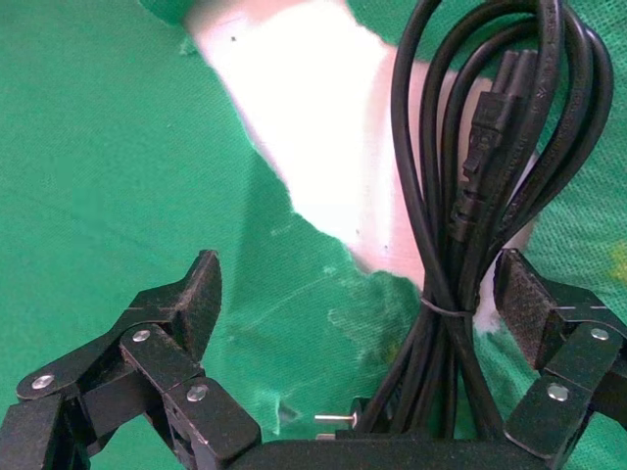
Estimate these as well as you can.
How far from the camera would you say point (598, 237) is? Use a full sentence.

Point (598, 237) has a depth from the camera of 14.1 cm.

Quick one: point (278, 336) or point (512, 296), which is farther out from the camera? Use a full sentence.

Of the pair point (512, 296) and point (278, 336), the one farther out is point (278, 336).

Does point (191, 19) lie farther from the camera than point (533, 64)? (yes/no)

Yes

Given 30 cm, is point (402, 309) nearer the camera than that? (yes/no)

Yes

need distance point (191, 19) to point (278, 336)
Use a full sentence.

Point (191, 19) and point (278, 336) are 14.2 cm apart.

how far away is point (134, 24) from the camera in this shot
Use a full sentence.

The photo places point (134, 24) at a depth of 18.4 cm.

